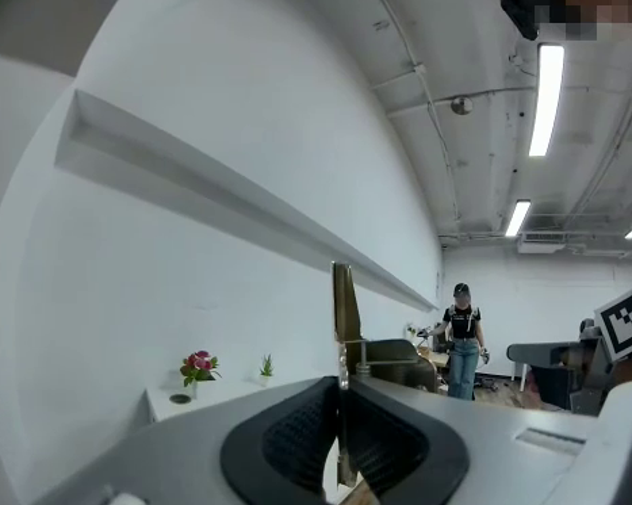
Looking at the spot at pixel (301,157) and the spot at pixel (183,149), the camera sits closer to the spot at pixel (183,149).
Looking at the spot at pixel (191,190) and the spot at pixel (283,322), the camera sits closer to the spot at pixel (191,190).
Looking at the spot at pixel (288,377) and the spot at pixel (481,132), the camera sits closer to the spot at pixel (288,377).
